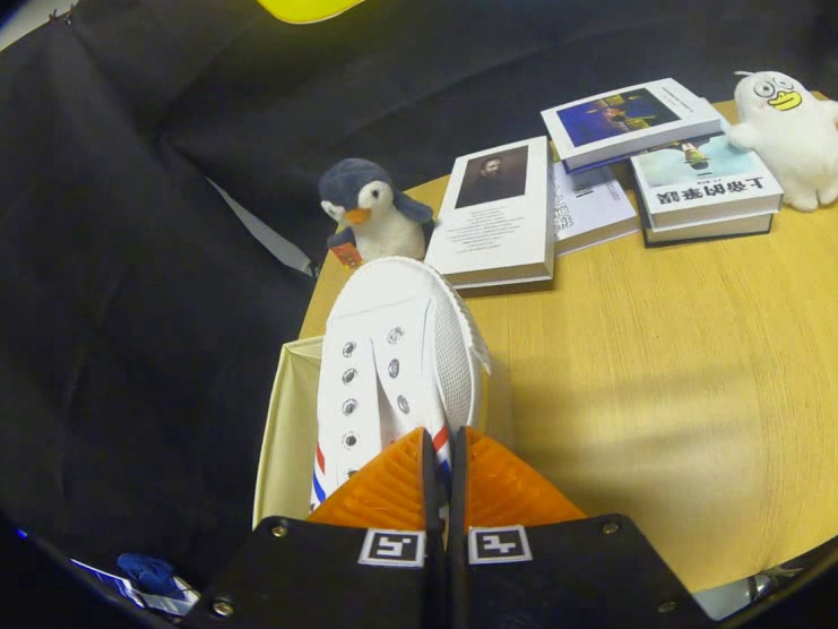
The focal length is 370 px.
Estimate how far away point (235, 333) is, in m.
0.870
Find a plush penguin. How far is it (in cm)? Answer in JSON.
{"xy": [381, 217], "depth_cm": 51.3}
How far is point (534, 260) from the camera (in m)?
0.402
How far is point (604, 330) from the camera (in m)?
0.387
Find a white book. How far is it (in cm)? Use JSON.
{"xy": [492, 242], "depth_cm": 45.2}
